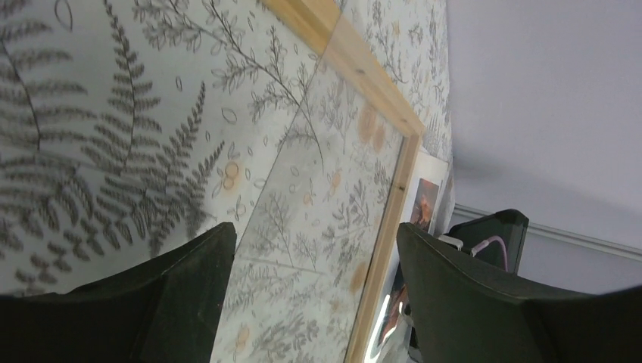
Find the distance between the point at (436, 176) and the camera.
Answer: It's 62.6 cm away.
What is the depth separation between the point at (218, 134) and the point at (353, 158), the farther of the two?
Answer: 13.5 cm.
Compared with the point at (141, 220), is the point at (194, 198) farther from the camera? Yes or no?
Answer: Yes.
